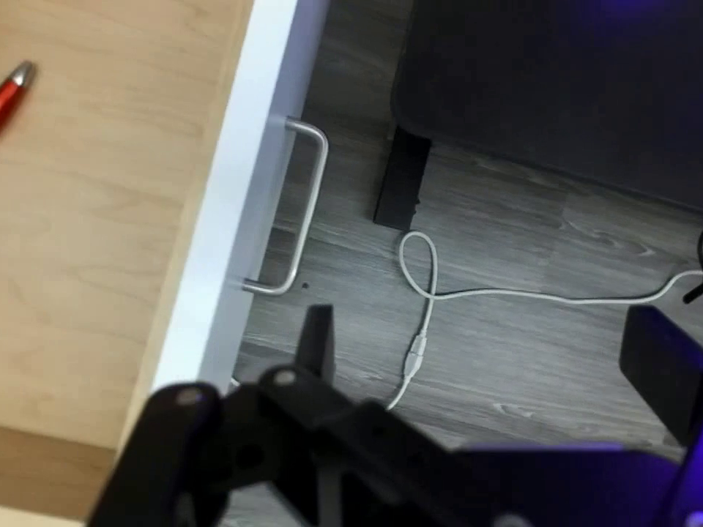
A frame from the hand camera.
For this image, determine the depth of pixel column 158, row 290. 34.2 cm
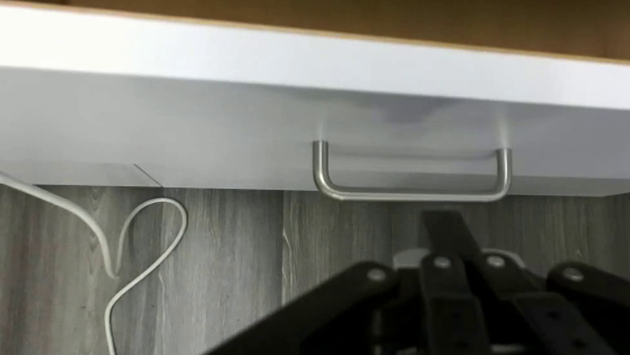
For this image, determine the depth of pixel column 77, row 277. 87.4 cm
